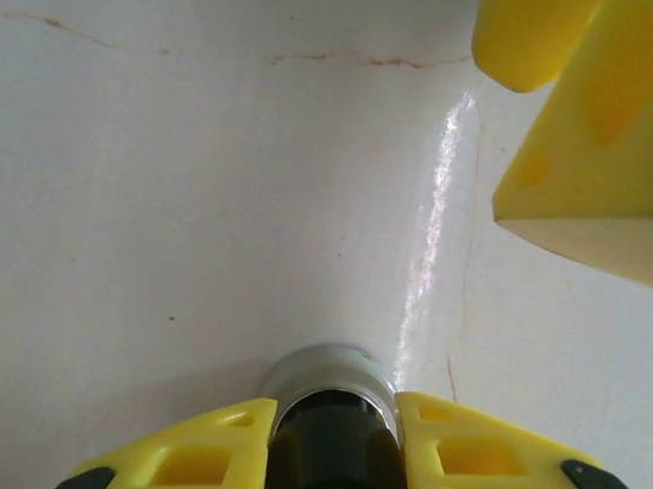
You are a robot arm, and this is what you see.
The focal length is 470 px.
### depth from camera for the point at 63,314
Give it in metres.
The depth is 0.104 m.

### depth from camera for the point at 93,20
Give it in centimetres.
Depth: 9.9 cm.

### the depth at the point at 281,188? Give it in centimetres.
About 11.1 cm.

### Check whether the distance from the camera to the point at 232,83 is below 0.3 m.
Yes.

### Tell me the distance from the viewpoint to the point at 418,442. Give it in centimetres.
Roughly 7.0 cm.

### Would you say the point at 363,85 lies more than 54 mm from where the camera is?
Yes.

